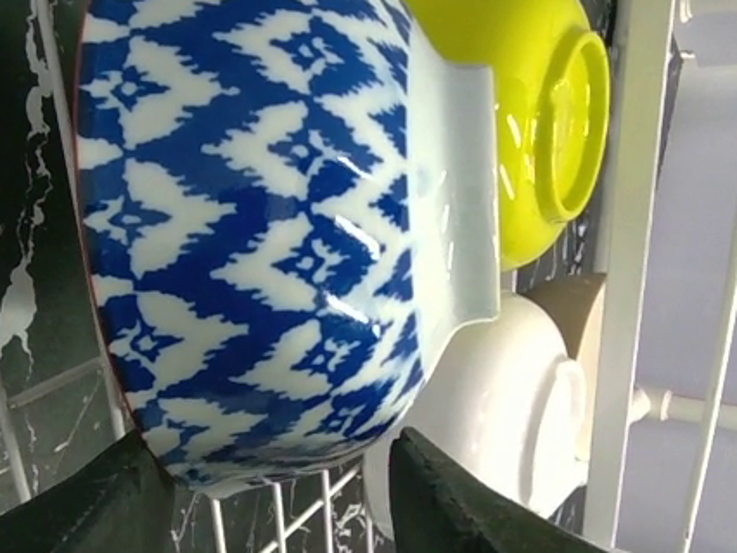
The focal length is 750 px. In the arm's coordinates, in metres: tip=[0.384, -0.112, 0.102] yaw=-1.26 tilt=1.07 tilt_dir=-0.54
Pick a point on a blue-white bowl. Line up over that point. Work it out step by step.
Blue-white bowl: pixel (263, 204)
Spot straight below the gripper: (17, 363)
Offset right in the image: about -0.038 m (measured parallel to the ground, though from here the point appears right of the landing spot)
Offset up in the image: about 0.049 m
Image right, in the arm's axes = (cos(yaw), sin(yaw)) = (cos(-1.26), sin(-1.26)) = (0.306, -0.952)
Image up, in the arm's axes = (-sin(yaw), cos(yaw)) = (0.952, 0.306)
Move = offset right * image right + offset up * image up = -0.038 * (0.306, -0.952) + 0.049 * (0.952, 0.306) = (0.035, 0.051) m
Target = tip + move = (0.384, -0.112) + (0.035, 0.051) = (0.419, -0.061) m
Distance to move = sqrt(0.035^2 + 0.051^2) = 0.062 m
Lined up already (within 0.02 m)? 0.062 >= 0.02, so no
